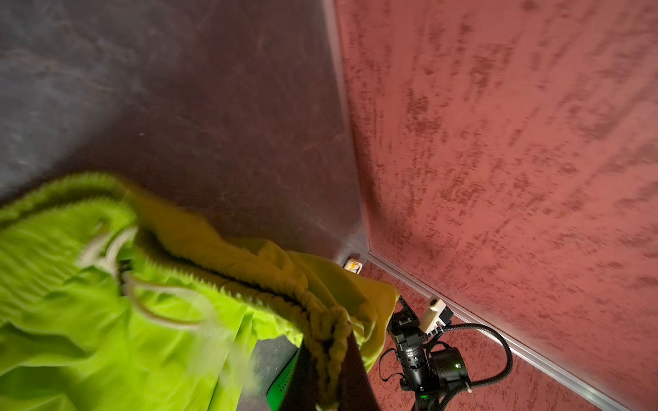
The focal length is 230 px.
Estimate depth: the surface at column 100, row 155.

Approximately 15.3 centimetres

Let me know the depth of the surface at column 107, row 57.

Approximately 13.7 centimetres

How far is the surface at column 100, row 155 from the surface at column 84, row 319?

Approximately 10.8 centimetres

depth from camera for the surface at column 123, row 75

Approximately 14.6 centimetres

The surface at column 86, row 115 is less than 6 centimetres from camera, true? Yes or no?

No

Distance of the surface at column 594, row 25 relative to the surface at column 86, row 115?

Approximately 35.2 centimetres

